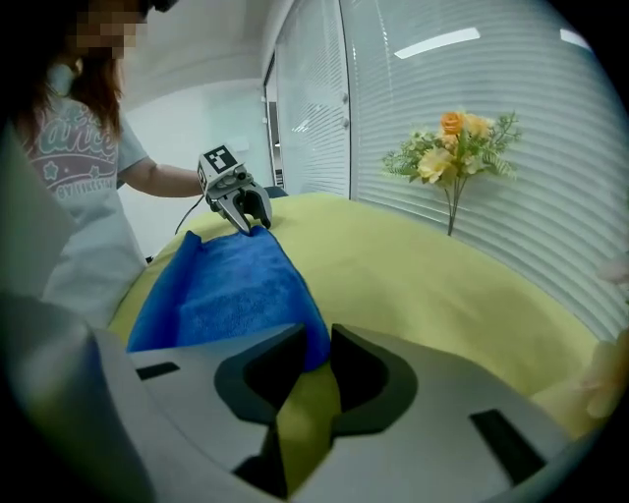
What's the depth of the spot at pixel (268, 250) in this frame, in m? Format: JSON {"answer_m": 0.214}
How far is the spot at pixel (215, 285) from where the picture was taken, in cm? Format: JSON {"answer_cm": 15.5}
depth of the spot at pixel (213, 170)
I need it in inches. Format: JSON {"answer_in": 9.0}
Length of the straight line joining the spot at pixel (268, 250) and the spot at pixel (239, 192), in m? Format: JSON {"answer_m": 0.169}
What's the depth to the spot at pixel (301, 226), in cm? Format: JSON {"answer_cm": 31.3}
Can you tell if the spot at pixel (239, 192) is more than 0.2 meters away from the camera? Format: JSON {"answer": true}
